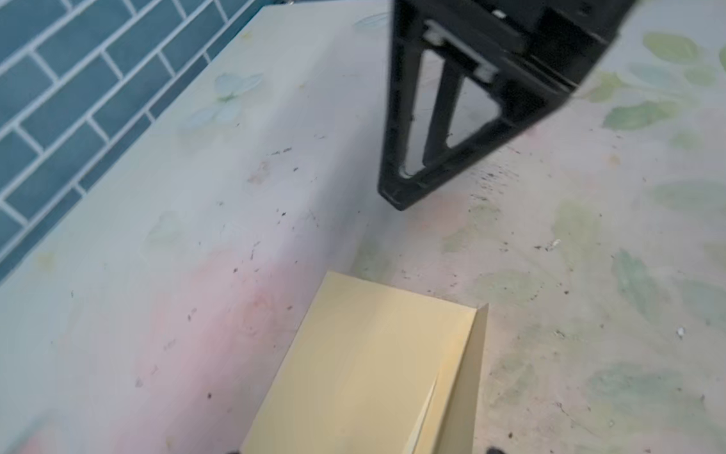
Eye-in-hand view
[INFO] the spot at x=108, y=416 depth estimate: 12.0in.
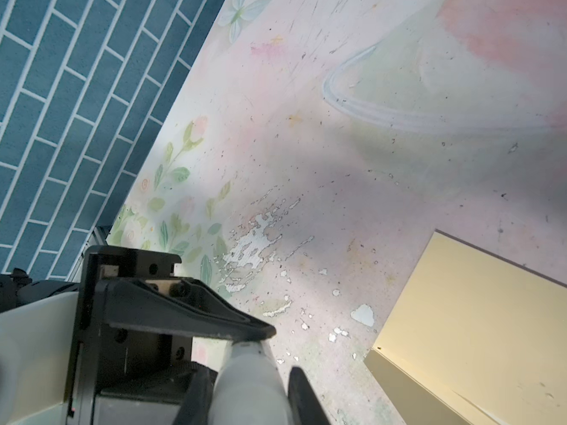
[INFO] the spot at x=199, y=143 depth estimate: 18.7in.
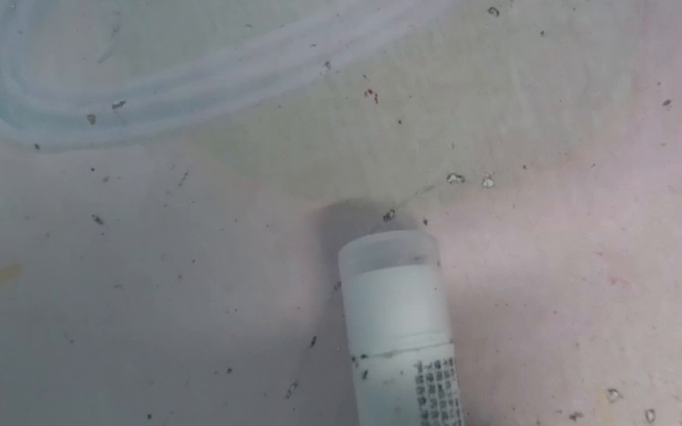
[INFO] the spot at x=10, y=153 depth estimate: 6.4in.
